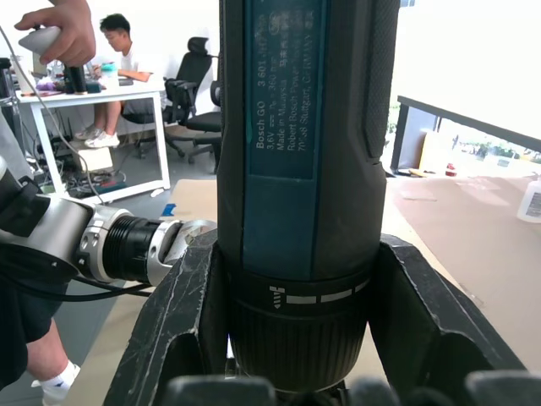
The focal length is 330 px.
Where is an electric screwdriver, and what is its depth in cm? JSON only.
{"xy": [307, 67], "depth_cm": 5.9}
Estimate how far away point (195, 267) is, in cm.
6.8
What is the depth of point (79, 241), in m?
0.291
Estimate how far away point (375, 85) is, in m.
0.062
